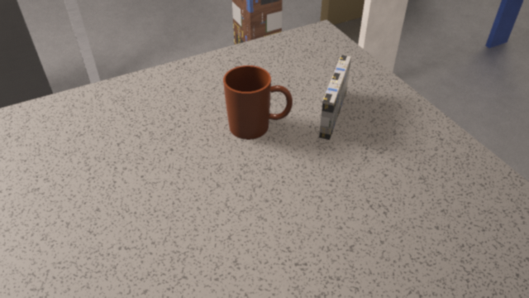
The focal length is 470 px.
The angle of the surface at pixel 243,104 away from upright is 2 deg.
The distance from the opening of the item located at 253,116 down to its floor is 0.091 m.
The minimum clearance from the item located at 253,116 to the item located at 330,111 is 0.048 m.
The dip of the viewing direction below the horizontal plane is 44 deg.
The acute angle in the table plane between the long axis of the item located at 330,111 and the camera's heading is 19 deg.
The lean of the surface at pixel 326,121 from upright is 0 deg.
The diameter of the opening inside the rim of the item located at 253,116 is 0.067 m.
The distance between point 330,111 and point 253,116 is 0.117 m.
